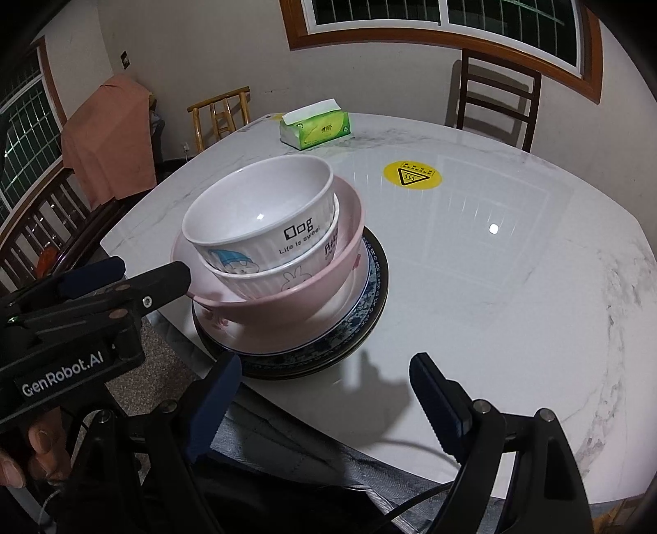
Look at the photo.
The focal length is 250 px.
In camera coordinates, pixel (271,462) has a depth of 180 millimeters.
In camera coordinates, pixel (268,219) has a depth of 214 millimeters.
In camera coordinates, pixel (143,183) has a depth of 1666 millimeters.
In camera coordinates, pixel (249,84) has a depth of 1137 millimeters.
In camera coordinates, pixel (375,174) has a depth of 381 millimeters.
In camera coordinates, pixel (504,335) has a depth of 195 millimeters.
